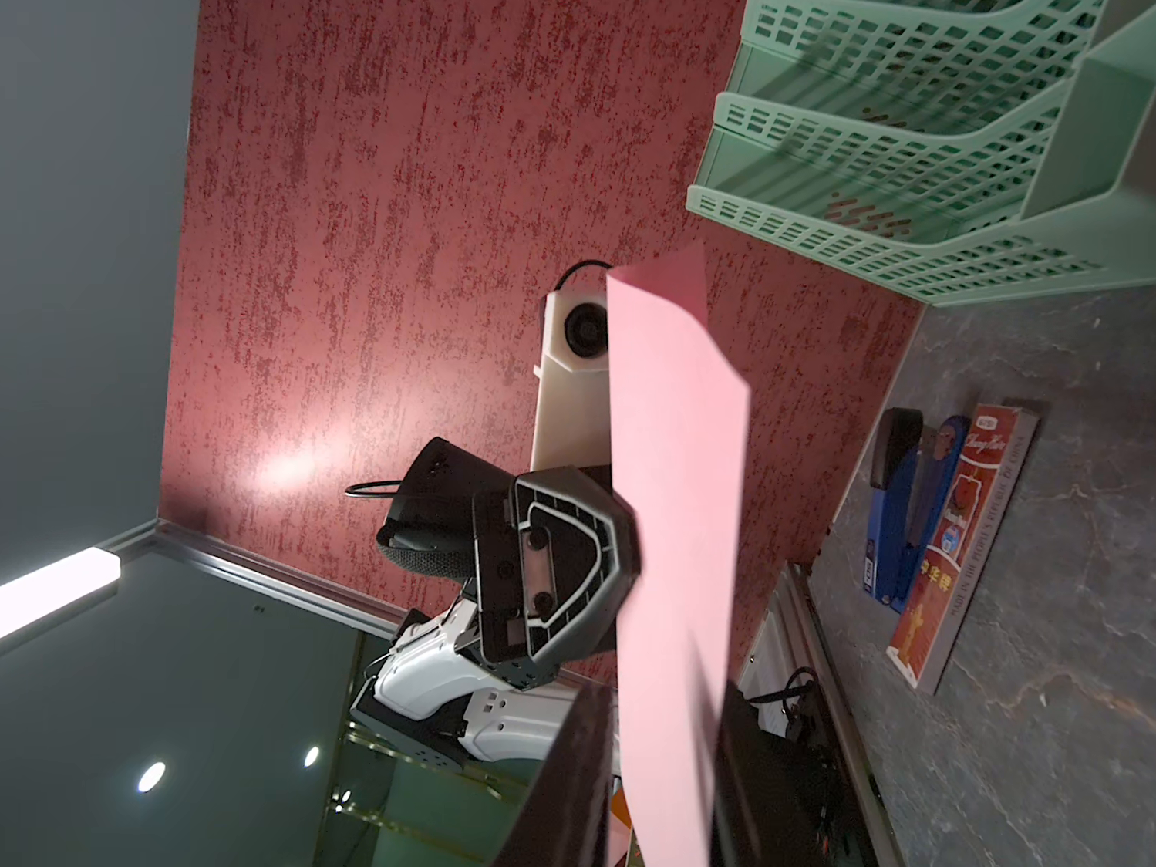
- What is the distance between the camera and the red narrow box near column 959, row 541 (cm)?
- The estimated depth of the red narrow box near column 959, row 541 from the camera is 36.5 cm.
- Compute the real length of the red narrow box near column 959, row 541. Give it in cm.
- The length of the red narrow box near column 959, row 541 is about 19.3 cm.
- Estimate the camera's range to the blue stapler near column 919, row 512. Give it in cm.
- Relative to the camera, the blue stapler near column 919, row 512 sits at a depth of 41.4 cm.
